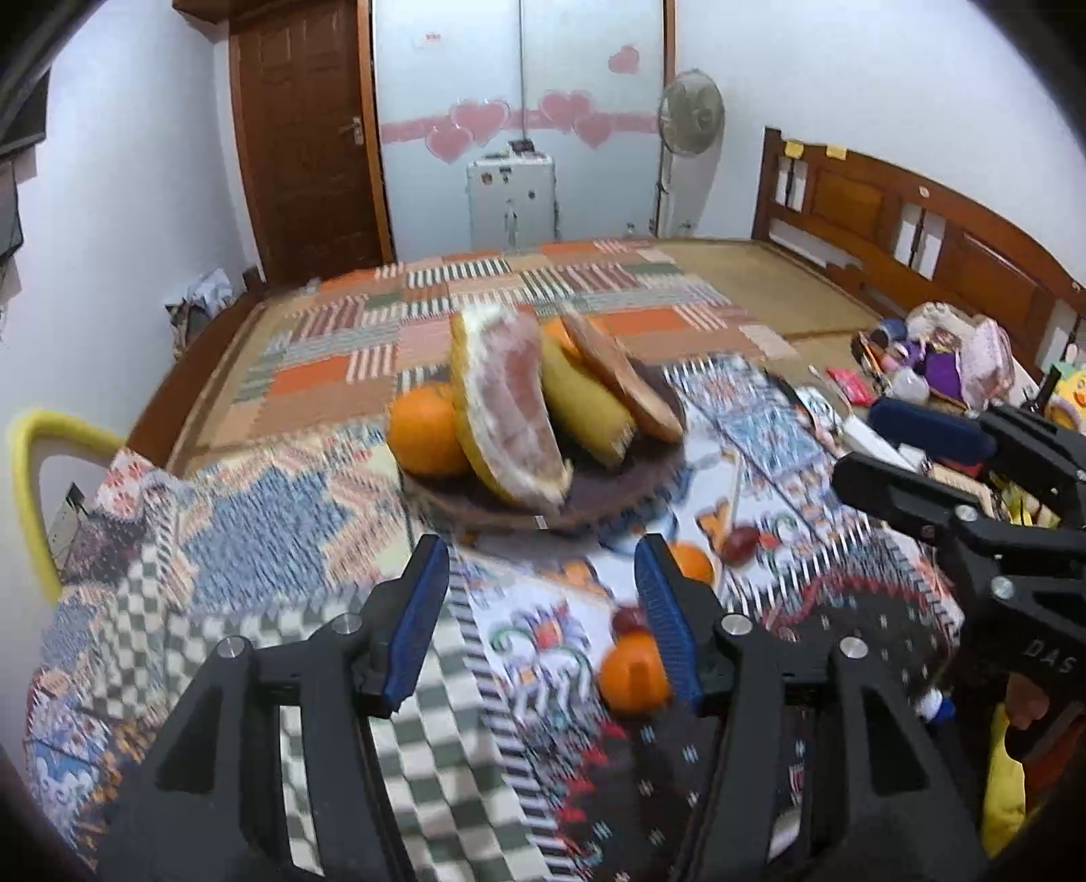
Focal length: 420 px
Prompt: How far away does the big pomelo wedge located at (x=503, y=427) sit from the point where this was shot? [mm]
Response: About 212 mm.

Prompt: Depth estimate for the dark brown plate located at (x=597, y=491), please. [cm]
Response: Approximately 23.8 cm.

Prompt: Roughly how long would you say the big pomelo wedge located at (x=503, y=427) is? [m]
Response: It comes to about 0.115 m.

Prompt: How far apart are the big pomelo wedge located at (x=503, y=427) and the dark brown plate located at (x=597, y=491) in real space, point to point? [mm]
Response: 68 mm or so.

